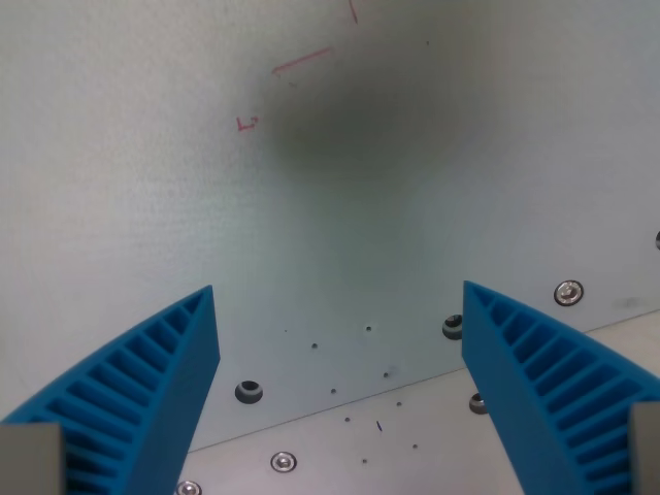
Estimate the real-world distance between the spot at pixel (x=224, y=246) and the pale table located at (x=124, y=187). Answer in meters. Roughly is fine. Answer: Approx. 0.06 meters.
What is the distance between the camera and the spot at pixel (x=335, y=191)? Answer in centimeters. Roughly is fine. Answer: Approx. 36 centimeters.
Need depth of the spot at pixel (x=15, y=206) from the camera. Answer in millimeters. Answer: Approx. 355 millimeters.
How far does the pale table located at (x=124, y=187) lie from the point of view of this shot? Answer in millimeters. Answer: Approx. 352 millimeters.
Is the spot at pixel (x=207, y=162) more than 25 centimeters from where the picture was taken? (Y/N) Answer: Y.
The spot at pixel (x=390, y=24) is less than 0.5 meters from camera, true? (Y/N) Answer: Y.
